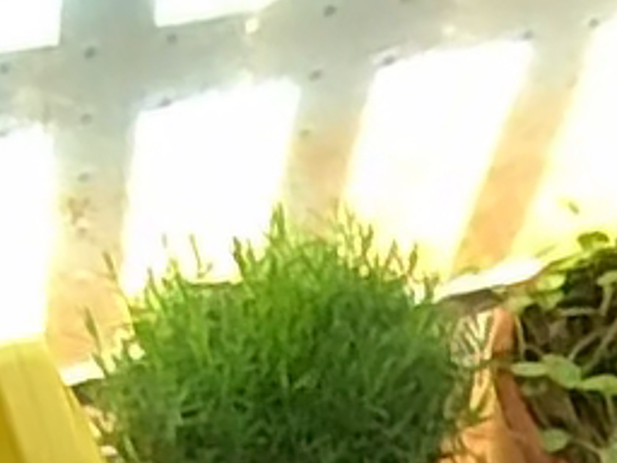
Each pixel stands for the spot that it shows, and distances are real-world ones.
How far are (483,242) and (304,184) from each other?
164mm

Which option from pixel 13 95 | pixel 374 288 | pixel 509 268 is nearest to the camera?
pixel 13 95

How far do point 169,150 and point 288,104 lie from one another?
2.39 inches

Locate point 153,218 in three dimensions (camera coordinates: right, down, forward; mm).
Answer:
(-77, -7, 741)

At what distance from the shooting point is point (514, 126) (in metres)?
0.815

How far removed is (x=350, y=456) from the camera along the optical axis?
0.645 metres

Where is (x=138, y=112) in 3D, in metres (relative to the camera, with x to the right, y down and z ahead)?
(-0.077, -0.054, 0.686)

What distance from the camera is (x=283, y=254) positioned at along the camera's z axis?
0.712 metres

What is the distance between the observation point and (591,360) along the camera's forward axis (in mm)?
760

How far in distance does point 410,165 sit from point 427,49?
71 millimetres

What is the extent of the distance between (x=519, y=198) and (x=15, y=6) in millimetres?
362

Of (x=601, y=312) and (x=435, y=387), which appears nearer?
(x=435, y=387)

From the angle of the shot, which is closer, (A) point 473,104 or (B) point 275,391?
(B) point 275,391

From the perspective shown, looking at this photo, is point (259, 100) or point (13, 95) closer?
point (13, 95)

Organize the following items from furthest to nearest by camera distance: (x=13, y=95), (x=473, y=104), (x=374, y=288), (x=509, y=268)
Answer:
(x=509, y=268), (x=473, y=104), (x=374, y=288), (x=13, y=95)

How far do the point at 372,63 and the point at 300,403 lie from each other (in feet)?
0.582

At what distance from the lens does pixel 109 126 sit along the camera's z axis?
2.251 ft

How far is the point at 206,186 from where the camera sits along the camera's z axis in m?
0.744

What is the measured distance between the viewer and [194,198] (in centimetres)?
74.6

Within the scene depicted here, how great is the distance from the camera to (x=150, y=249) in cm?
75.3

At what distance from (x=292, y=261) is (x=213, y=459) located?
0.388 feet

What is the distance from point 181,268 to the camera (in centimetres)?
71.1

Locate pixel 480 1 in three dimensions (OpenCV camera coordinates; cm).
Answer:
(8.1, -10.9, 73.5)
